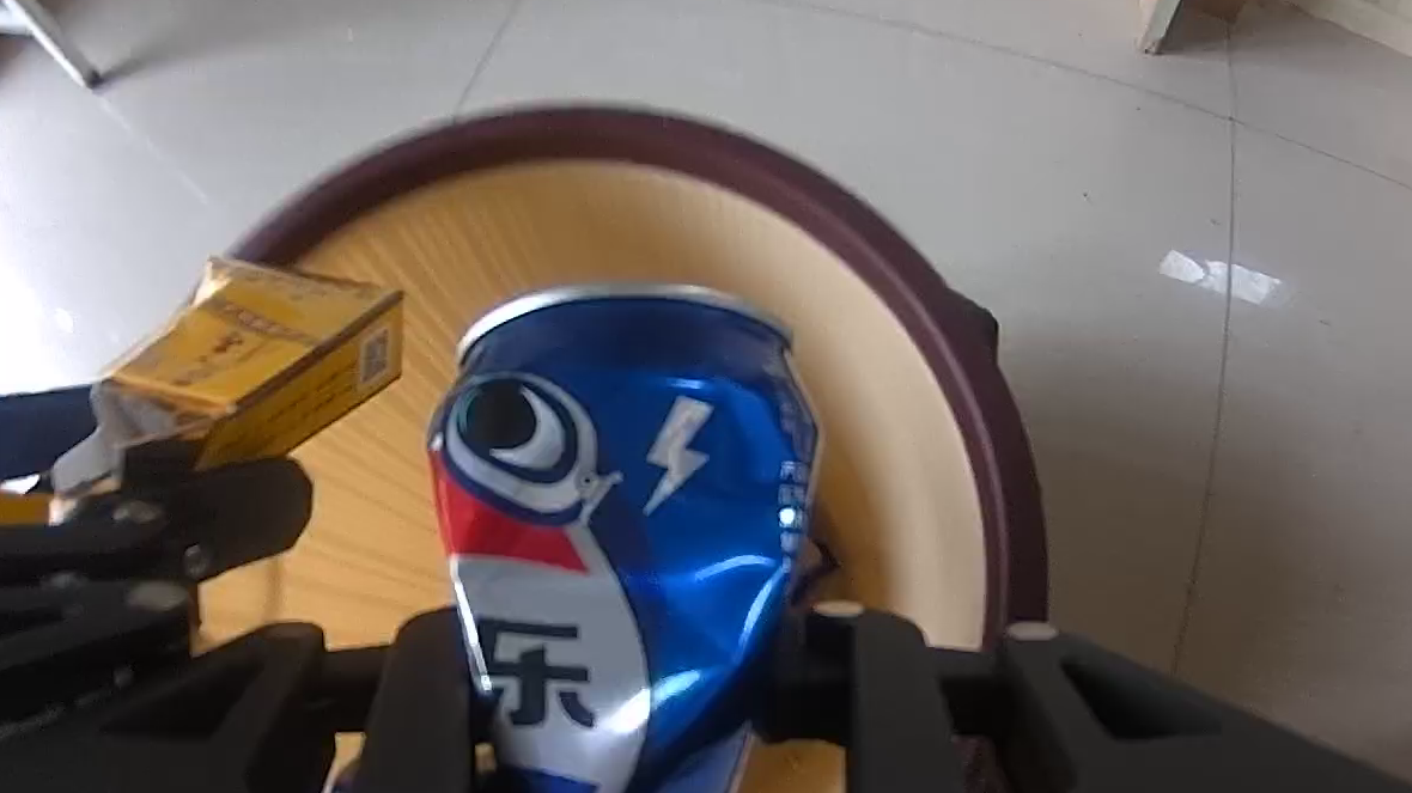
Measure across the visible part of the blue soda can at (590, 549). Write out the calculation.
Physical size ≈ 3.8 cm
Edge pixels: (448, 549), (798, 549)
Size in the image = 798 - 448 = 350 px
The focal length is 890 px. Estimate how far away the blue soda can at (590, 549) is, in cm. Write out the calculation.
Distance = focal length · physical size / size in the image = 890 · 3.8 / 350 = 9.7 cm
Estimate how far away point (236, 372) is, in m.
0.16
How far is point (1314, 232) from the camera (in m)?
0.73
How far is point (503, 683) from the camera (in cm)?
8.6
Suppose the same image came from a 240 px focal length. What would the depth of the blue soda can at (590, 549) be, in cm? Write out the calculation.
Distance = focal length · physical size / size in the image = 240 · 3.8 / 350 = 2.6 cm
